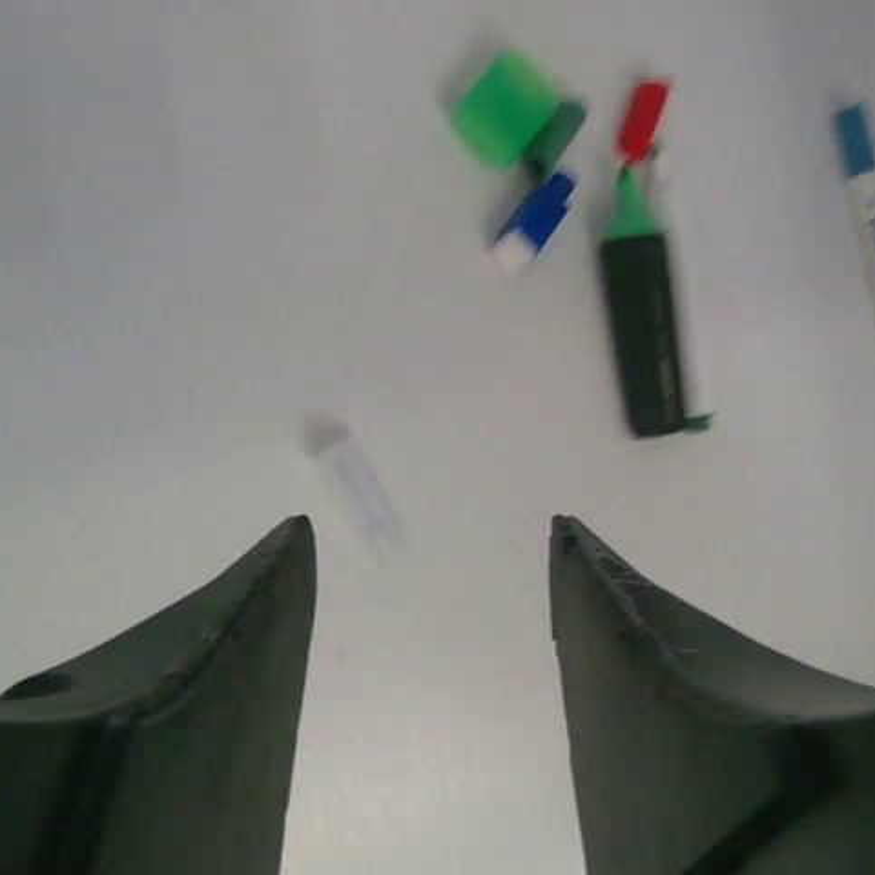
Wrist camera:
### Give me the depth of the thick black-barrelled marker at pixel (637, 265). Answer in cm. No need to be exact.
28 cm

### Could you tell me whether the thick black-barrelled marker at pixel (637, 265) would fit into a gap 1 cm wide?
Nope

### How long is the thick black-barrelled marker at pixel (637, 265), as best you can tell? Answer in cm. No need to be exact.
10 cm

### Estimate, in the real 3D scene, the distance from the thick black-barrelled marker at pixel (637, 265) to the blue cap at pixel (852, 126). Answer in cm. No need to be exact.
15 cm

